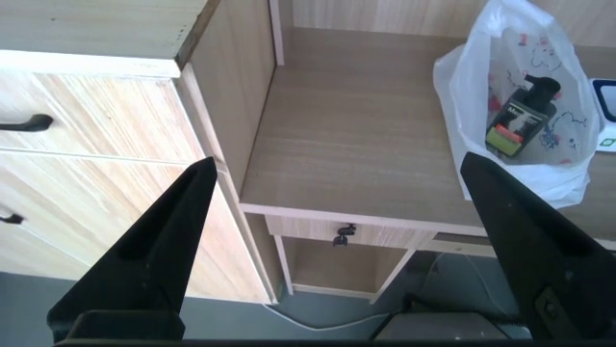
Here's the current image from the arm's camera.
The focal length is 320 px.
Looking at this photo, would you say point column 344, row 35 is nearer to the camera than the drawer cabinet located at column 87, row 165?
no

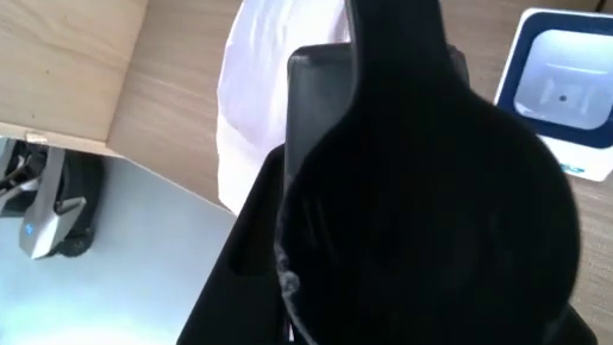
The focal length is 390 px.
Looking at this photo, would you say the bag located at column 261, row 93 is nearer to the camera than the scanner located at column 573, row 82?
no

